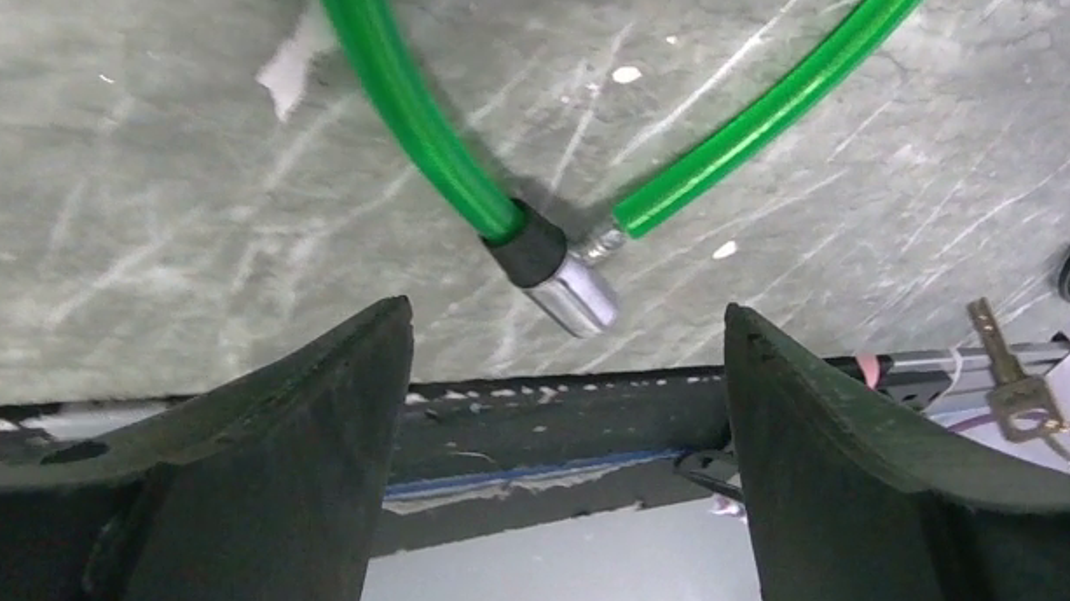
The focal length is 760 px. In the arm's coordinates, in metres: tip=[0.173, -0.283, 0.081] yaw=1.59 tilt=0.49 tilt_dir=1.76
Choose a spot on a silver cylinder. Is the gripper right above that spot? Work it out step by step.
Silver cylinder: pixel (578, 299)
Where the gripper would land: (457, 137)
Offset right in the image ≈ 0.026 m
Offset up in the image ≈ -0.066 m
Image right, in the arm's axes = (cos(yaw), sin(yaw)) = (cos(1.59), sin(1.59)) = (-0.019, 1.000)
Image up, in the arm's axes = (-sin(yaw), cos(yaw)) = (-1.000, -0.019)
Move = offset right · image right + offset up · image up = 0.026 · (-0.019, 1.000) + (-0.066) · (-1.000, -0.019) = (0.066, 0.027) m
Target = tip + move = (0.173, -0.283) + (0.066, 0.027) = (0.239, -0.256) m
Distance to move = √(0.066² + 0.027²) = 0.071 m
Lined up (within 0.02 m)? 0.071 ≥ 0.02, so no
